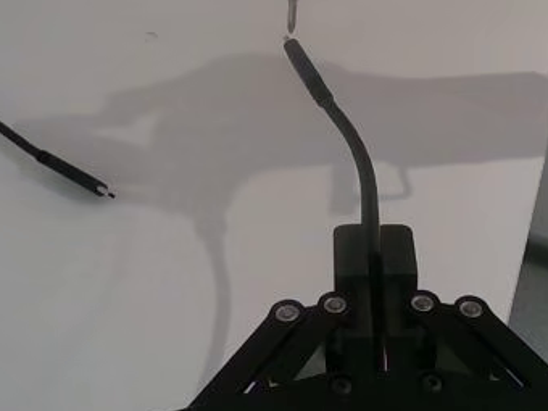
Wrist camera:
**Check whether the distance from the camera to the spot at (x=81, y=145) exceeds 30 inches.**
No.

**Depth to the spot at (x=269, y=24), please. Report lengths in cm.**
39.1 centimeters or so.

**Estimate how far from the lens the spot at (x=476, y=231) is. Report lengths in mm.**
It's about 293 millimeters away.

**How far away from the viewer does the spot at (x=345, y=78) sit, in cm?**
Close to 35.9 centimeters.

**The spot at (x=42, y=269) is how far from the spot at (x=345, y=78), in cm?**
Roughly 18.6 centimeters.

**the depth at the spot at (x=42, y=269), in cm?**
I'd estimate 29.8 centimeters.

